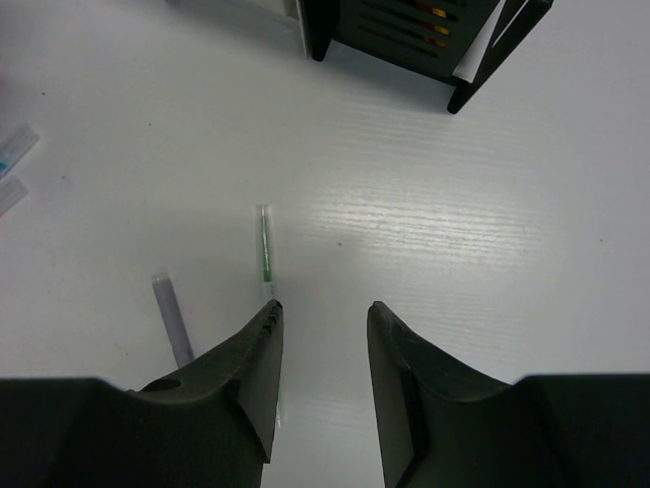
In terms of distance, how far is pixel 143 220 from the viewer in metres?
0.279

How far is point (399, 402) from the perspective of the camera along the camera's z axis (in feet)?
0.267

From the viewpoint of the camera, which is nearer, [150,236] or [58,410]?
[58,410]

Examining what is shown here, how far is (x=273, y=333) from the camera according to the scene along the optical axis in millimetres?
117

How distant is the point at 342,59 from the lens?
0.898 feet

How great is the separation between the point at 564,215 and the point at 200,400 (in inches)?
11.12

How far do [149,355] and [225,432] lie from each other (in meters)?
0.245

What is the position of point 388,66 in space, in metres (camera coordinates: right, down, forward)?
(0.040, -0.124, 0.273)

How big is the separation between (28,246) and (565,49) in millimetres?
398

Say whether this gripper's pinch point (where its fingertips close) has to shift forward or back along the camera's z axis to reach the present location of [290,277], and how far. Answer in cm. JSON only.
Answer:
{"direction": "forward", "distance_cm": 12.8}

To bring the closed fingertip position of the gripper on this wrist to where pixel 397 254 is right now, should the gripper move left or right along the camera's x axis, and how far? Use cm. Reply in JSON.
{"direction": "right", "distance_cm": 4.8}

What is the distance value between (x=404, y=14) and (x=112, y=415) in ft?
0.731

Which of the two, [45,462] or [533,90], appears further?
[533,90]

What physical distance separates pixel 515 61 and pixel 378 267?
17.0 cm

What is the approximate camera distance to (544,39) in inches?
10.64

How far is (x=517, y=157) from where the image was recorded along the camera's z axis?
0.272 meters

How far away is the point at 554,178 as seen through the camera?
272 millimetres

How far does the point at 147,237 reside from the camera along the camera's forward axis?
27.9 cm

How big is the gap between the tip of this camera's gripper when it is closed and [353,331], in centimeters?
13.4

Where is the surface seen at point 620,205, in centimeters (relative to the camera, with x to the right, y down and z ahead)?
(19.9, -2.8, 27.1)

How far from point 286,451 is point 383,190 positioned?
194 millimetres

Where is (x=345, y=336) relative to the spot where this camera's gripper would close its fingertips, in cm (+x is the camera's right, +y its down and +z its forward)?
(1.3, 3.8, 12.8)

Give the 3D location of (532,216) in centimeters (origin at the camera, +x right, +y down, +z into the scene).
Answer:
(13.9, -2.1, 27.2)

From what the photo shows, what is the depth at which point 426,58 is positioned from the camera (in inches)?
9.41
